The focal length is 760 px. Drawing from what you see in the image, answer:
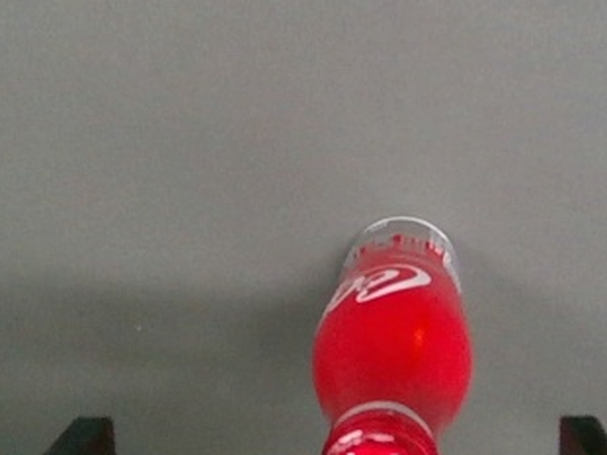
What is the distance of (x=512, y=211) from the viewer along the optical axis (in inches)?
13.22

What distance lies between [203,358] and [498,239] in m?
0.151

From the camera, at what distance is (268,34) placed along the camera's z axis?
333mm

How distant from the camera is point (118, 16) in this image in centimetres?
34.1

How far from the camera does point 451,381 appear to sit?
0.710 feet

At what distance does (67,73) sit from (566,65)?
0.225 meters

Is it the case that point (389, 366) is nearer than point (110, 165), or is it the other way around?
point (389, 366)

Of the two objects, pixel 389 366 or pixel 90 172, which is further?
pixel 90 172

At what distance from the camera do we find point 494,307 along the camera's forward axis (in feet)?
1.139

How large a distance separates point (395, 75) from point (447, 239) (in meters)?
0.079

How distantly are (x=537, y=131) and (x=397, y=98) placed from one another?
0.065 metres

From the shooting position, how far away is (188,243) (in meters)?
0.360

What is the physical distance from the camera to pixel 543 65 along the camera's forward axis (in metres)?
0.319

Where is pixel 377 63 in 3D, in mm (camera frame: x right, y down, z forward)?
(33, -73, 329)

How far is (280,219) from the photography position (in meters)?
0.351

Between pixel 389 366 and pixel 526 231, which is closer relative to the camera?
pixel 389 366

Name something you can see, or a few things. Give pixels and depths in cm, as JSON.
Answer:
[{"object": "bottle", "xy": [389, 377], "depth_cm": 20.1}]

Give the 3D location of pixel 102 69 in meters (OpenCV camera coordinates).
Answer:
(-0.091, -0.072, 0.347)
